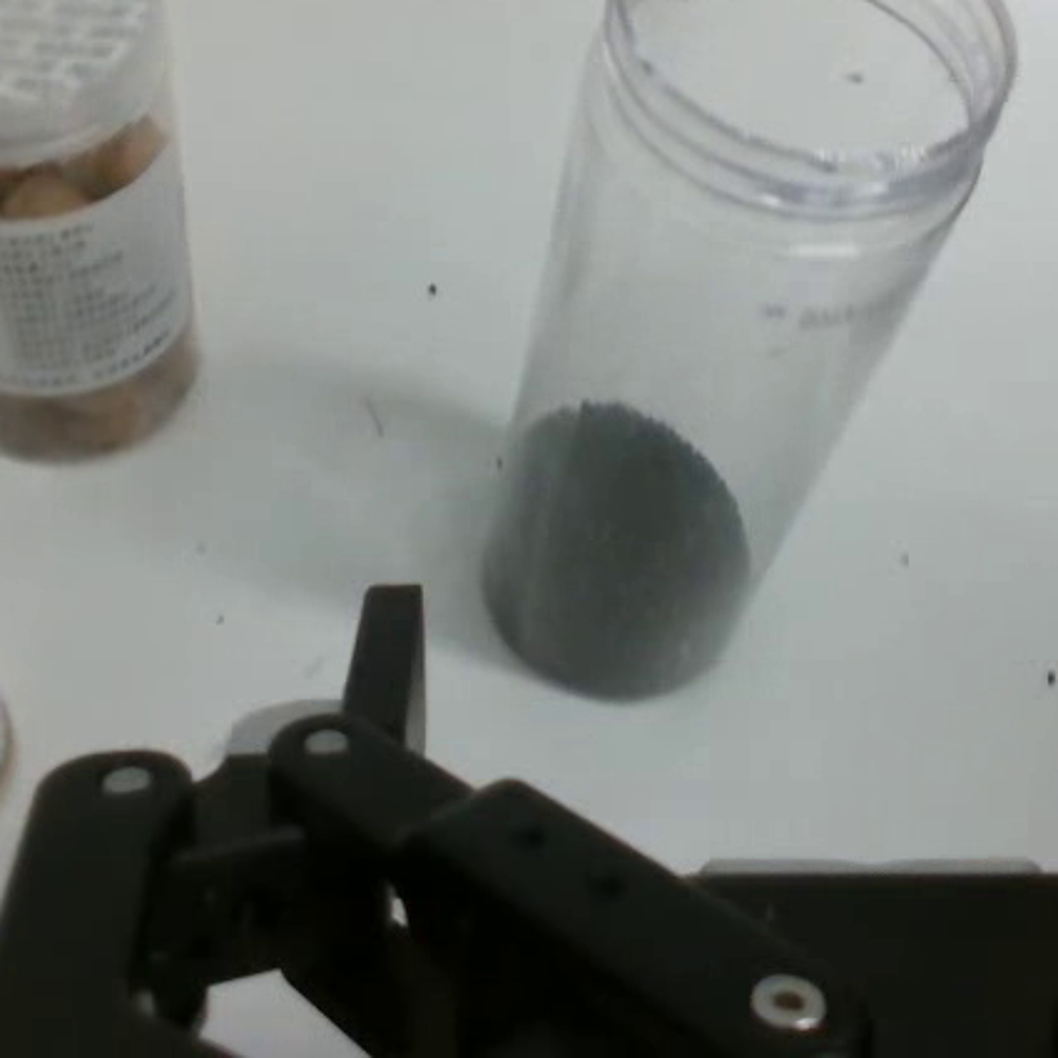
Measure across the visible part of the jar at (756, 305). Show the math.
True span ≈ 5.9 cm
Edges: (550, 237), (883, 348)
Apparent span = sqrt((883 - 550)^2 + (348 - 237)^2) = 351 px
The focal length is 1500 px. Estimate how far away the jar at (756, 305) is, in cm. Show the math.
Distance from the camera = focal length * true span / apparent span = 1500 * 5.9 / 351 = 25.2 cm
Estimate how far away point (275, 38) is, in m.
0.460
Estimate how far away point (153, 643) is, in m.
0.349
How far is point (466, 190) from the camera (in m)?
0.435
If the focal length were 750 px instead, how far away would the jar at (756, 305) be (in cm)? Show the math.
Distance from the camera = focal length * true span / apparent span = 750 * 5.9 / 351 = 12.6 cm
